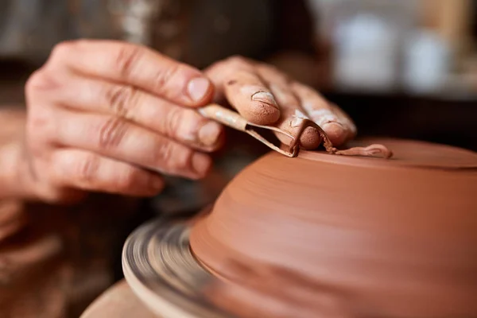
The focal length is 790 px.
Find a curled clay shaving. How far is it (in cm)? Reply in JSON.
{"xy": [349, 151], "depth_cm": 35.9}
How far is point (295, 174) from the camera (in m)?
0.355
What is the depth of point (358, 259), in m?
0.324
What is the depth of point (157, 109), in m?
0.418
